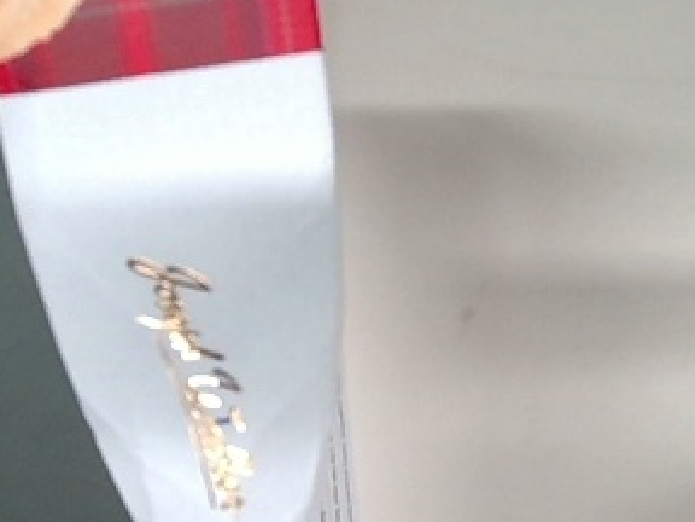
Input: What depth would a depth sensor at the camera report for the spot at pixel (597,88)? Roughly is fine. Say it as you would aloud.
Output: Thirty-two centimetres
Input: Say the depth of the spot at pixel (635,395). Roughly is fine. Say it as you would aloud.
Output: Thirty-three centimetres
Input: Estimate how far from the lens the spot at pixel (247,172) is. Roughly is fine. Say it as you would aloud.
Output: Eleven centimetres
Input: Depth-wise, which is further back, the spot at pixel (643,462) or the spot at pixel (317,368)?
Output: The spot at pixel (643,462)
